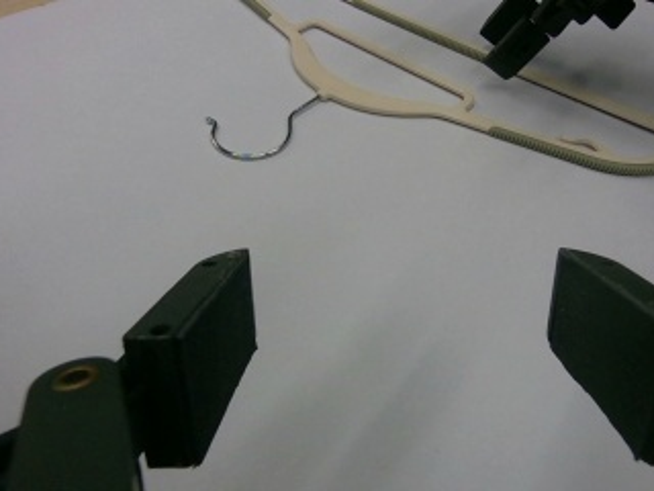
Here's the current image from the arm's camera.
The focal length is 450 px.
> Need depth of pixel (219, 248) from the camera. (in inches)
9
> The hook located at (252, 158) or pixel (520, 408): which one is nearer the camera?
pixel (520, 408)
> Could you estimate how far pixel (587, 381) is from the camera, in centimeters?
8
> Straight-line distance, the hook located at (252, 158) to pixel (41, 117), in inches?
5
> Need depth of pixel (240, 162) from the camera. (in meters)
0.26
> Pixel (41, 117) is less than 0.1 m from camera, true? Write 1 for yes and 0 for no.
0
